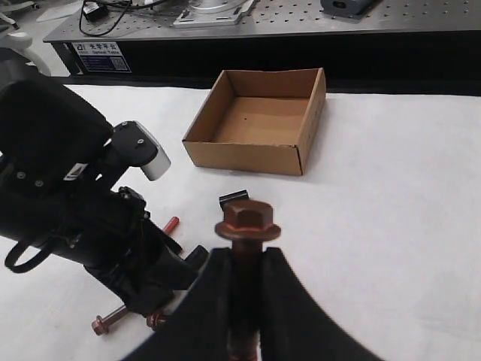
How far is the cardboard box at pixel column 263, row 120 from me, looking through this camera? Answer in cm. 50.7
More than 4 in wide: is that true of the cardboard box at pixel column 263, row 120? yes
